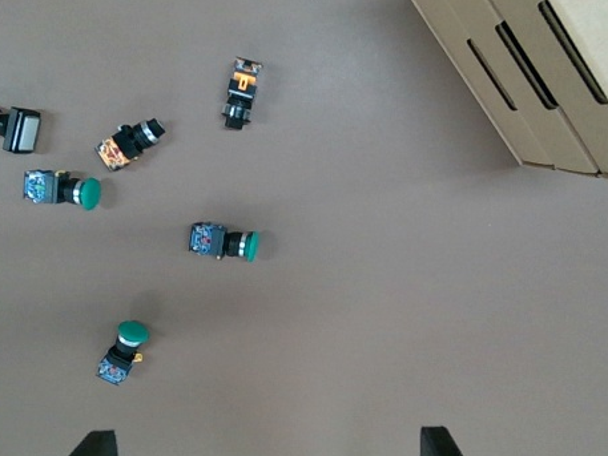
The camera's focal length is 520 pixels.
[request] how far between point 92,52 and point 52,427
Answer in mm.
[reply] 491 mm
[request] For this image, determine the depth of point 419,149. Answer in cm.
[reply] 62.3 cm
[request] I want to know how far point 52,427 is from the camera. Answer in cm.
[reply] 68.4 cm
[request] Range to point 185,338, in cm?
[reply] 66.3 cm
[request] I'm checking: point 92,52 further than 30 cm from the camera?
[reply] yes
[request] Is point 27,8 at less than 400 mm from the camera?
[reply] no
